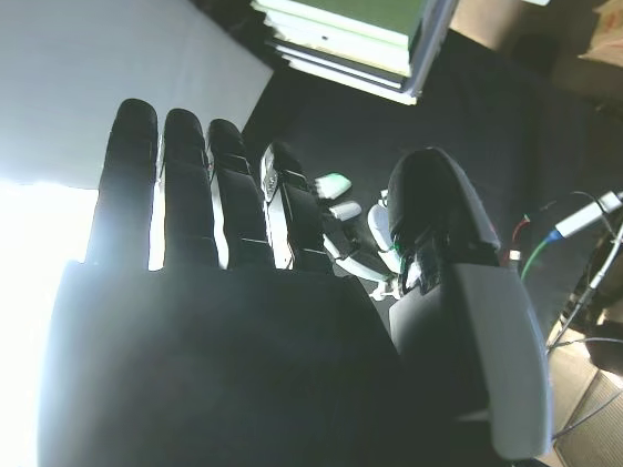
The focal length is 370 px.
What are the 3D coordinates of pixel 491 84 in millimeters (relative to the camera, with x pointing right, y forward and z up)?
(461, 949, 380)

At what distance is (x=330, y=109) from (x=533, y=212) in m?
0.603

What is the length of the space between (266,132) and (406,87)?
1.761 feet

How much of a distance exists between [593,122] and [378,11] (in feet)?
3.117

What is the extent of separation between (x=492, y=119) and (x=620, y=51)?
314 millimetres

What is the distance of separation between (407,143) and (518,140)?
0.298m

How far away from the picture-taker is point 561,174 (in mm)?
973

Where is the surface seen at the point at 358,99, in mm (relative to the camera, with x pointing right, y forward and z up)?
(118, 943, 335)

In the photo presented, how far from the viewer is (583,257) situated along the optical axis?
100.3cm

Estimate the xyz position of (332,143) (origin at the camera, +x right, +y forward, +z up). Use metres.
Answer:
(0.052, 0.946, 0.225)

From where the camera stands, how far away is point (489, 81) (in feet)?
3.110

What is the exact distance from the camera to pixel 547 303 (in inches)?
39.34

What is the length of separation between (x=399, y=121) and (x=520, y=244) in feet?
1.522

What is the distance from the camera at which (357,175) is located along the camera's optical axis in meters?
0.950

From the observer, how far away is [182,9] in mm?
475

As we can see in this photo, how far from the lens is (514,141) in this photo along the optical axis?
3.157 feet

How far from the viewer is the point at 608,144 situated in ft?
3.204

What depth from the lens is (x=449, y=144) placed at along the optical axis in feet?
3.133
